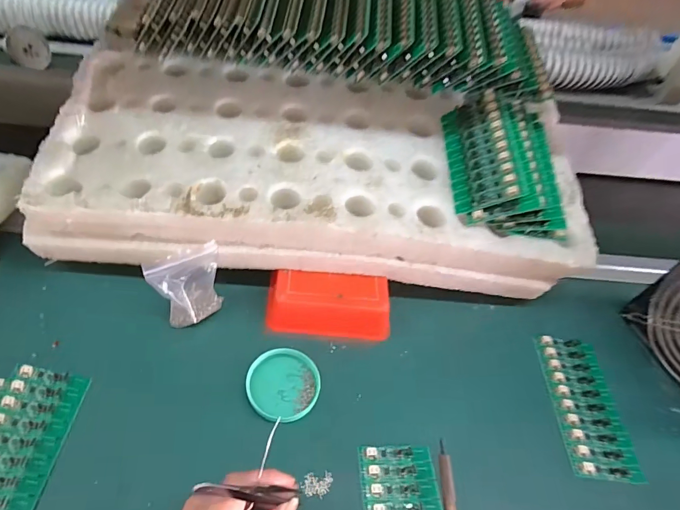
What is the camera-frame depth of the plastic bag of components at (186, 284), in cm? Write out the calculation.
Edges: (142, 273), (217, 247)
Real span parallel to the image plane ≈ 7.6 cm
Span in the image = sqrt((217 - 142)^2 + (273 - 247)^2) = 79 px
Focal length ≈ 390 px
Depth = focal length * real span / span in the image = 390 * 7.6 / 79 = 37.5 cm
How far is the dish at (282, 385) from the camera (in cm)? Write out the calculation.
Edges: (245, 385), (321, 385)
Real span parallel to the image plane ≈ 7.0 cm
Span in the image = 321 - 245 = 76 px
Depth = focal length * real span / span in the image = 390 * 7.0 / 76 = 35.9 cm
